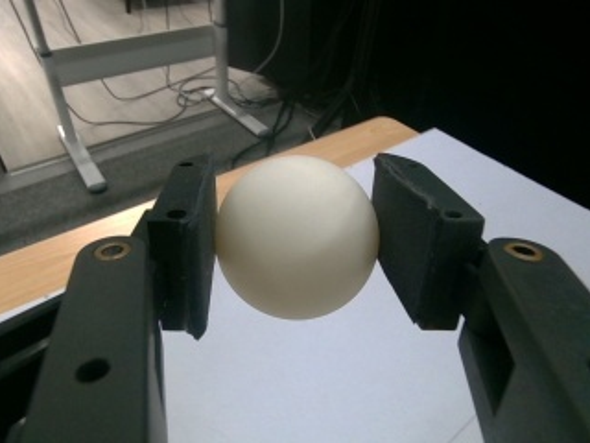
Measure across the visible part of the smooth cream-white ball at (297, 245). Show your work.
Real span ≈ 4.6 cm
Endpoints: (297, 155), (297, 320)
Span in pixels = 320 − 155 = 165 px
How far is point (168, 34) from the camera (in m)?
1.742
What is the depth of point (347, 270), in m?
0.105
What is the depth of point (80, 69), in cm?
159.1
